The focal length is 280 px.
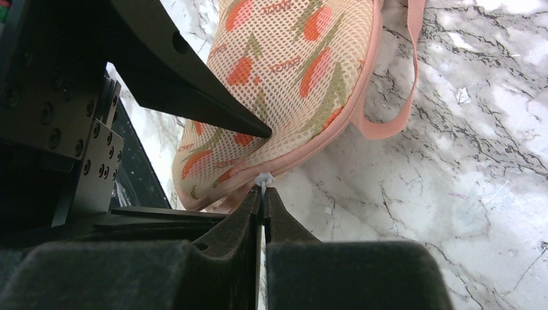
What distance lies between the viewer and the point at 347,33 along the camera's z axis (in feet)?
0.495

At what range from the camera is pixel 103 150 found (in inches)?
4.97

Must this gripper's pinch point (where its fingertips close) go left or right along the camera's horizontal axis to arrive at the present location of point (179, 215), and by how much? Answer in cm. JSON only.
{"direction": "left", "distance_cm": 3.9}

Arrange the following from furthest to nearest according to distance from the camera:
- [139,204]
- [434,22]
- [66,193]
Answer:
[139,204] → [434,22] → [66,193]

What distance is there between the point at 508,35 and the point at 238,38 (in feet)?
0.559

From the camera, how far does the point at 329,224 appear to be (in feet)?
0.732

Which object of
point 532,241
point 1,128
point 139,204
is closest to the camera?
point 1,128

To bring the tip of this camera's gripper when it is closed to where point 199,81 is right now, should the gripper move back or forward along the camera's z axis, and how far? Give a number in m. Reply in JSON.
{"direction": "back", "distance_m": 0.034}

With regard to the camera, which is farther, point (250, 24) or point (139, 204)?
point (139, 204)

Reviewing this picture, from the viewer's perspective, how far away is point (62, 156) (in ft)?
0.329

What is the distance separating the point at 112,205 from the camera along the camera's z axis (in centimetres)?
36.4

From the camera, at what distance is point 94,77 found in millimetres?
105

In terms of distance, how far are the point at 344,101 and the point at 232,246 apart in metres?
0.090

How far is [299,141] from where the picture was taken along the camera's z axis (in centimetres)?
13.5

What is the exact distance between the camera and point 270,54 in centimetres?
17.7

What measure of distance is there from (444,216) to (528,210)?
0.142 ft

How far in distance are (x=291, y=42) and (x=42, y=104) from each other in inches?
5.28

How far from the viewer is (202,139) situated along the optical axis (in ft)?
0.563

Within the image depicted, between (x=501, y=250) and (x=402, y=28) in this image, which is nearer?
(x=501, y=250)

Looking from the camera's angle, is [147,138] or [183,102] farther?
[147,138]

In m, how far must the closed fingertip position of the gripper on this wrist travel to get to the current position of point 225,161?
0.029

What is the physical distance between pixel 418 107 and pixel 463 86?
29 mm

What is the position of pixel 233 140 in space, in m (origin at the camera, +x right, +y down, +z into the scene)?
(-0.025, -0.010, 0.162)

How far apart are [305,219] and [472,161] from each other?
4.94 inches

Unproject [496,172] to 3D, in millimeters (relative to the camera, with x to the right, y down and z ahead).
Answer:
(137, 10, 172)

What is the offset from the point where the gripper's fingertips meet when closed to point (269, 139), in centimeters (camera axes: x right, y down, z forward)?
(0.3, -2.8, 0.4)

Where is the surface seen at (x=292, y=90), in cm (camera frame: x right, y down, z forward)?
(0.9, -3.8, 16.0)
